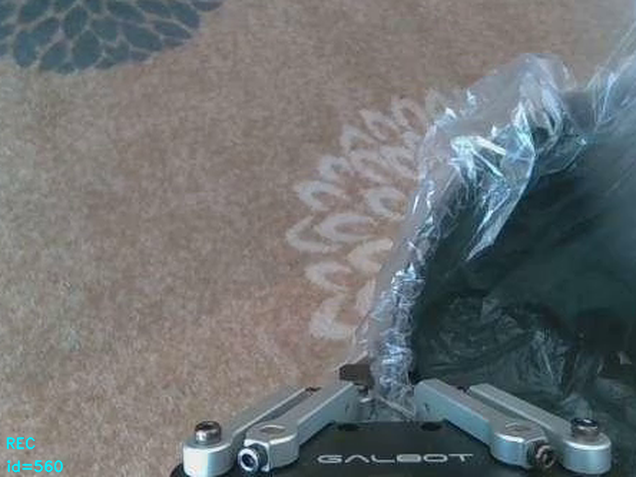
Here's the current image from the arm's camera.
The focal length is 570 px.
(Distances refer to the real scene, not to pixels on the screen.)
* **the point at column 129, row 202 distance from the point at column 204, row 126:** 4.8 inches
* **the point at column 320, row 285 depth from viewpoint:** 21.6 inches
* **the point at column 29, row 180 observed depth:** 22.4 inches
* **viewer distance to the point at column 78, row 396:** 18.6 inches
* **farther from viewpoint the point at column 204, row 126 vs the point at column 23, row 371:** The point at column 204, row 126
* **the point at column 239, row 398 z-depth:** 19.0 inches
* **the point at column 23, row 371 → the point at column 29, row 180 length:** 7.7 inches
